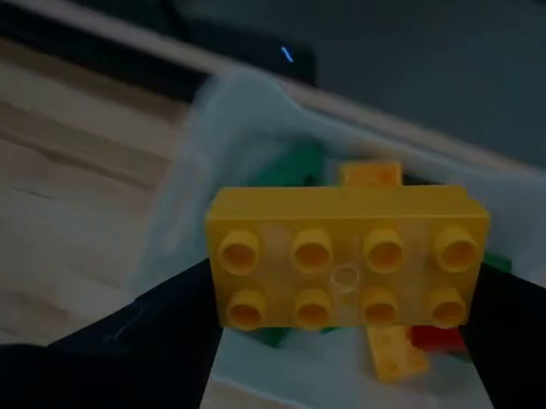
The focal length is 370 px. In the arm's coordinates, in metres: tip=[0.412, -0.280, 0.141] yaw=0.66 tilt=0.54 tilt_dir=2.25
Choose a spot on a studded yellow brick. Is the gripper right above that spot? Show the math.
Studded yellow brick: pixel (347, 270)
Going straight down, the gripper lands at: (342, 269)
Error right in the picture ≈ -0.001 m
Error up in the picture ≈ -0.001 m
Picture right, in the arm's axes = (cos(yaw), sin(yaw)) = (cos(0.66), sin(0.66)) = (0.790, 0.613)
Picture up, in the arm's axes = (-sin(yaw), cos(yaw)) = (-0.613, 0.790)
Move = error right * picture right + error up * picture up = -0.001 * (0.790, 0.613) + (-0.001) * (-0.613, 0.790) = (0.000, -0.001) m
Target = tip + move = (0.412, -0.280) + (0.000, -0.001) = (0.412, -0.281) m
Length of the move = sqrt(0.000^2 + (-0.001)^2) = 0.001 m
Lined up (within 0.02 m)? 0.001 < 0.02, so yes
